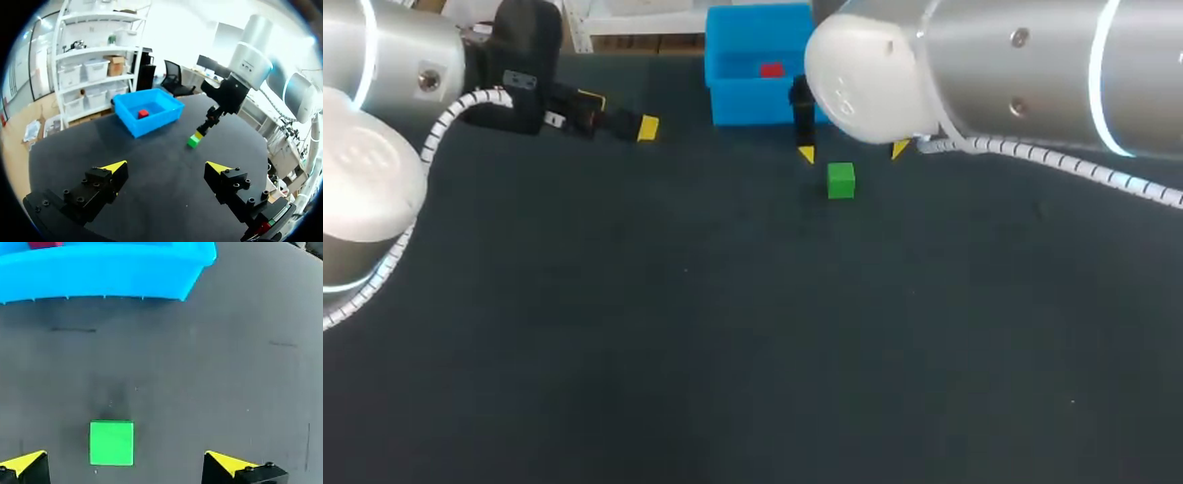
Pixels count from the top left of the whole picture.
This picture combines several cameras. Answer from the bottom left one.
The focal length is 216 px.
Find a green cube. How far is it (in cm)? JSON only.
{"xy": [111, 443], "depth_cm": 13.5}
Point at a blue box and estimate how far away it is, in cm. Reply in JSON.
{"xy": [76, 271], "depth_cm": 13.8}
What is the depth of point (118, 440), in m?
0.136
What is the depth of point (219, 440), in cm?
16.7
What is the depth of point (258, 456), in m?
0.167
